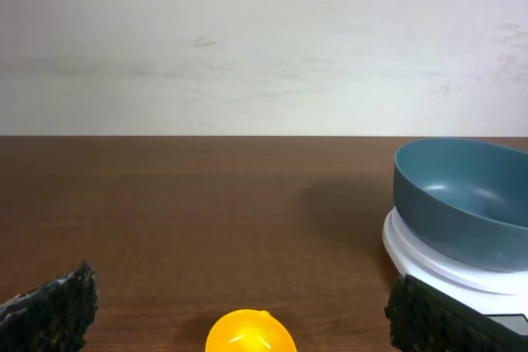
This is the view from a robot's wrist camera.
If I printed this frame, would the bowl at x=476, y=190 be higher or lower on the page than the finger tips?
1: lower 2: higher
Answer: 2
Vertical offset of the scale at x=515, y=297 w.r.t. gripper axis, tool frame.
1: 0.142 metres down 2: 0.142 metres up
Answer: 1
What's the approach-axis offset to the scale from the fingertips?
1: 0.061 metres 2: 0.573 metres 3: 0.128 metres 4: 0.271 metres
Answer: 3
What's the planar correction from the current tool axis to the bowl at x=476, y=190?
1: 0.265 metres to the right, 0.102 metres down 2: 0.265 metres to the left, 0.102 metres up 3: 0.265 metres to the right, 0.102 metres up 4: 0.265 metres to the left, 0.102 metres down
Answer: 1
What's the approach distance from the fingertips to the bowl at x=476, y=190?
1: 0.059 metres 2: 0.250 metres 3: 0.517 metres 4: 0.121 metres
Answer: 2
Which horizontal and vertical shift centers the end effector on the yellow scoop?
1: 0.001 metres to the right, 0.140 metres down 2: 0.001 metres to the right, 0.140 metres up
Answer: 1
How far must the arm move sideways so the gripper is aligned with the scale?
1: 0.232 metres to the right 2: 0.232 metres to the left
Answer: 1
